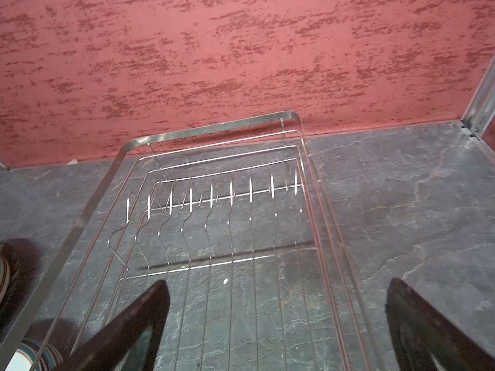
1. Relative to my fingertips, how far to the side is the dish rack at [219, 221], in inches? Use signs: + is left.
+3.6
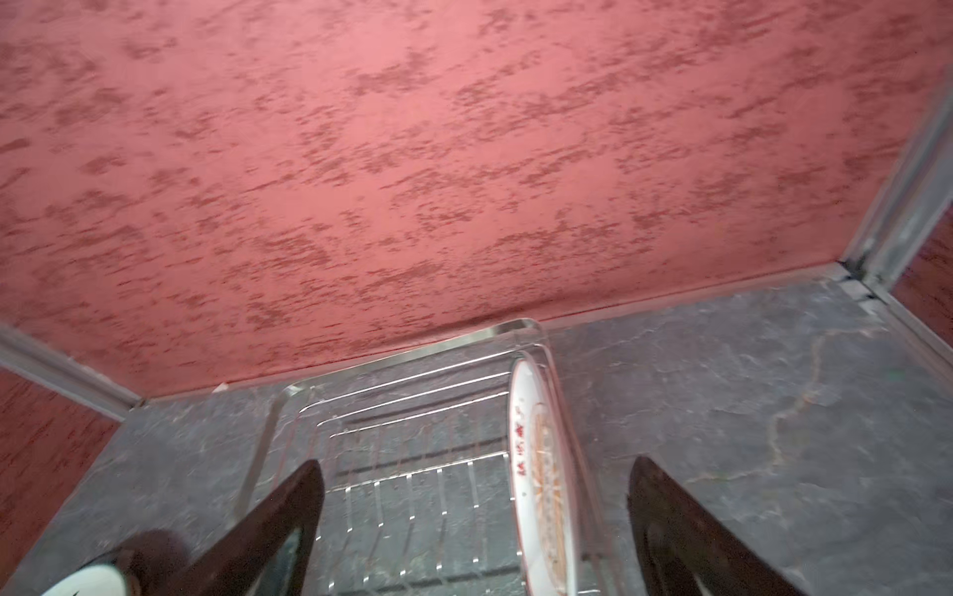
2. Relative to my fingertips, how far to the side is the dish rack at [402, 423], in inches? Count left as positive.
+3.3
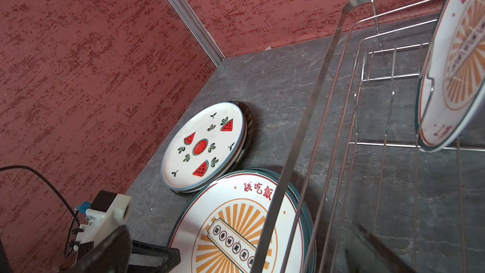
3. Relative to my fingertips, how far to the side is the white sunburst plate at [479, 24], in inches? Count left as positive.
-7.8
